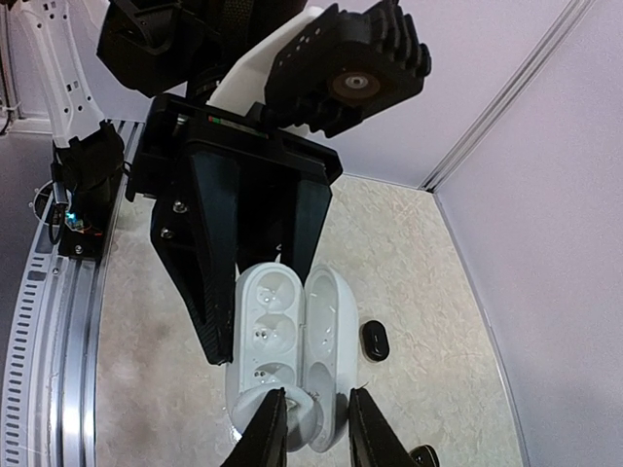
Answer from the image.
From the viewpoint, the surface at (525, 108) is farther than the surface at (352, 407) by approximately 51.6 centimeters.
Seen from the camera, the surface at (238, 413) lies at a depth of 9.7 centimeters.
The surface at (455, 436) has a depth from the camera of 45.1 centimeters.
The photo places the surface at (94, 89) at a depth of 49.7 centimeters.
